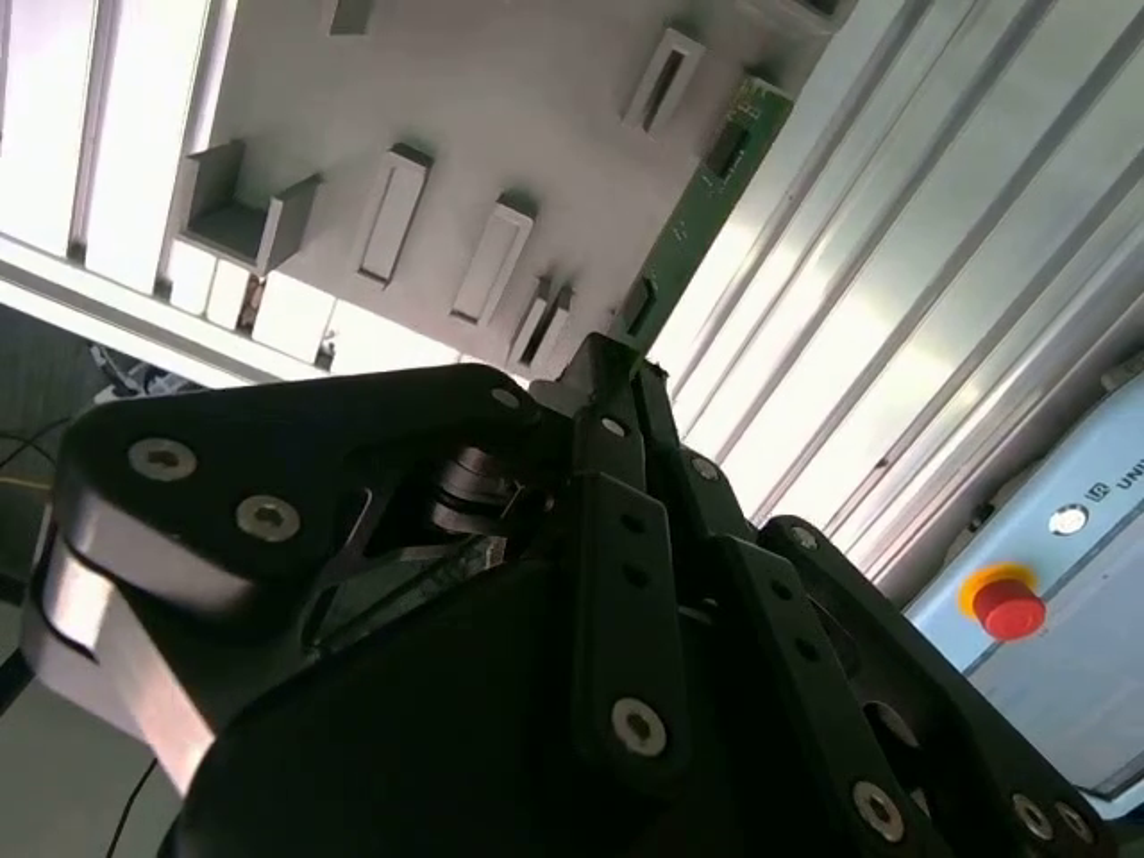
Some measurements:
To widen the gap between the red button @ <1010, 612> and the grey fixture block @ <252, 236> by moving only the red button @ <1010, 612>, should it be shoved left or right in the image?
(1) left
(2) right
(2)
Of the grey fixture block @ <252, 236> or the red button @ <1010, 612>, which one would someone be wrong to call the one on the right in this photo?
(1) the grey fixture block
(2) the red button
(1)
